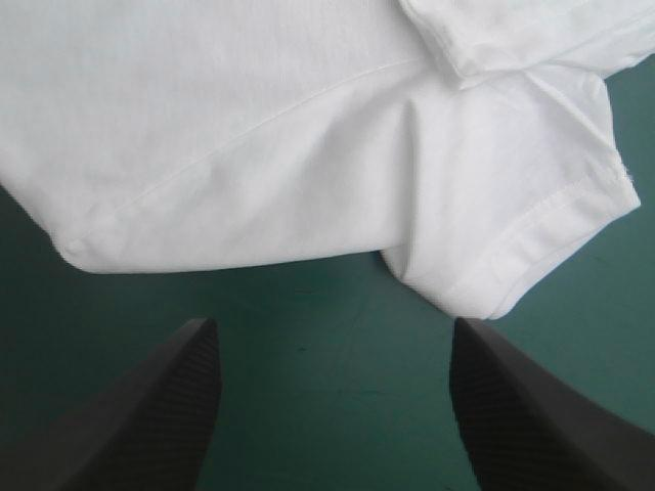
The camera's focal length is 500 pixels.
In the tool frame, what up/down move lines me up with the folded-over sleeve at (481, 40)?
up by 0.07 meters

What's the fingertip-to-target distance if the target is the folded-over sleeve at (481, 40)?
0.15 meters

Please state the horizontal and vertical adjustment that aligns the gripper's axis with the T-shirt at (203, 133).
left by 0.05 meters and up by 0.03 meters

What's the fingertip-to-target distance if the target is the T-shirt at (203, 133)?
0.12 meters

